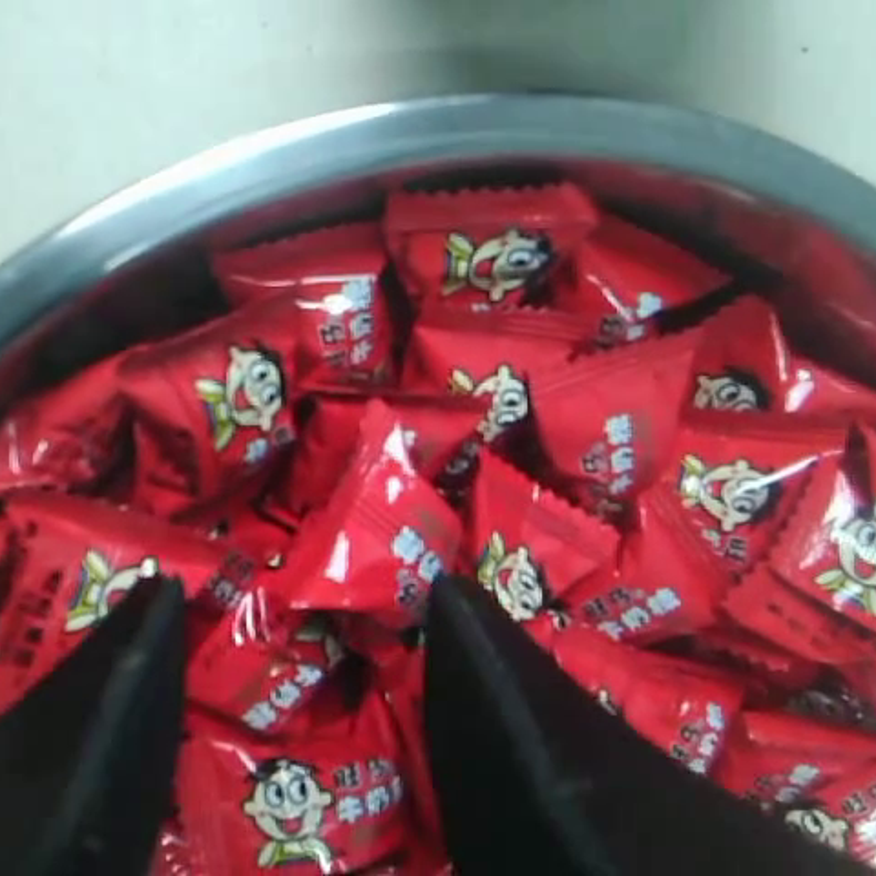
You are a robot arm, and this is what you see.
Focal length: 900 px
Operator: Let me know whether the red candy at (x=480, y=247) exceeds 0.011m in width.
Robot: yes
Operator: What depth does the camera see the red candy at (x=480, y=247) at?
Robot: 12.9cm from the camera.
